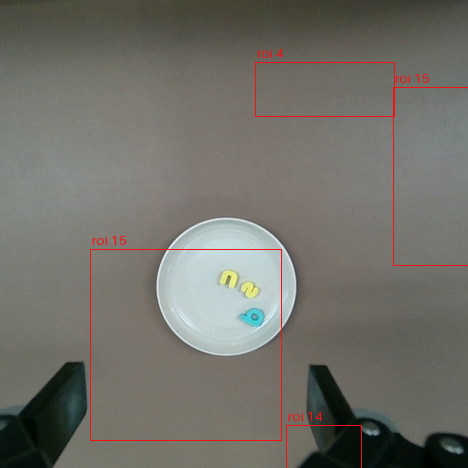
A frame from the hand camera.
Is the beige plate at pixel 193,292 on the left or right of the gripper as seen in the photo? Left
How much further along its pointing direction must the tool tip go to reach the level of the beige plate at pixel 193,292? 0.387 m
